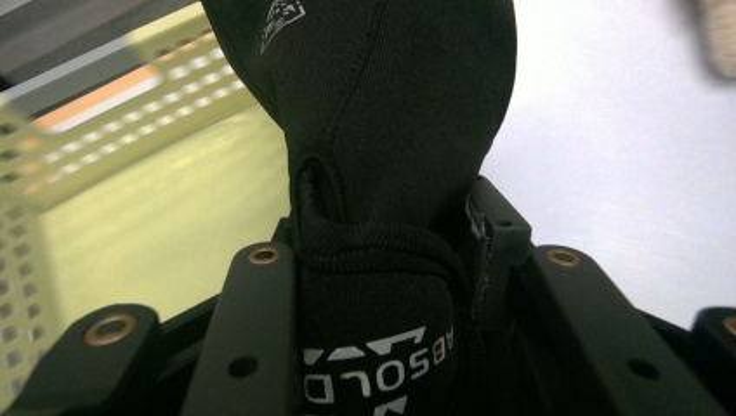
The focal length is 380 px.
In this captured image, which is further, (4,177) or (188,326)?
(4,177)

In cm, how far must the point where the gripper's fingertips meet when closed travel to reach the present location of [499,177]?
17.3

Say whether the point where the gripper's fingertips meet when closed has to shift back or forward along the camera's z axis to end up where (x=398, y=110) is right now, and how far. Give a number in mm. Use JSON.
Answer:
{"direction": "back", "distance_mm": 24}

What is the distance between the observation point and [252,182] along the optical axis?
0.266 metres

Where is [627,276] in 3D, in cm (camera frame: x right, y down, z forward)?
(15.8, 4.2, 22.9)

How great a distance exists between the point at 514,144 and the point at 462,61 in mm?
193

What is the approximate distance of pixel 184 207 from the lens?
26.4 centimetres

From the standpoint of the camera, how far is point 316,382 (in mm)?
72

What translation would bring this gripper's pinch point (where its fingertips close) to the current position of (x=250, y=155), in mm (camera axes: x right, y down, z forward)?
(-90, -34, 166)

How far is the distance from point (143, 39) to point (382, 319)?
0.773ft

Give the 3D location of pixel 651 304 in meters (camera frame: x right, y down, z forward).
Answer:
(0.169, 0.057, 0.222)

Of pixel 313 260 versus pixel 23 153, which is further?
pixel 23 153

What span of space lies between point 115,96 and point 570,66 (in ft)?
1.165

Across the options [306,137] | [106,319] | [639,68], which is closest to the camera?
[106,319]

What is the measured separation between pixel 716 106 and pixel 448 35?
28.0 cm

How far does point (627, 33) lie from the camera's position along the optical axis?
28.5 cm

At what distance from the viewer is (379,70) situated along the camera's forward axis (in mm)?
83

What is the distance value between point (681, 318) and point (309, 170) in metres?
0.248

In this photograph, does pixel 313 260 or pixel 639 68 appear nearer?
pixel 313 260

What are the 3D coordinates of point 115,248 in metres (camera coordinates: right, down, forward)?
(-0.173, 0.028, 0.256)

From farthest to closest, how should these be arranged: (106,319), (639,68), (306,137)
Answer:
(639,68) > (306,137) > (106,319)

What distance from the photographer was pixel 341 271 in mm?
76

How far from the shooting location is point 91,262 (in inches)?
10.01

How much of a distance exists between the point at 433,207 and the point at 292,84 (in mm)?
45

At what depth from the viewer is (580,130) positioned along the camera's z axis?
10.39 inches

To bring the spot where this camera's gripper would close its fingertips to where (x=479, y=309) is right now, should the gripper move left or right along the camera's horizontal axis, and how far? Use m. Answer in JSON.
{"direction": "right", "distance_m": 0.022}

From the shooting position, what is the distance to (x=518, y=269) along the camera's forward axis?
85mm
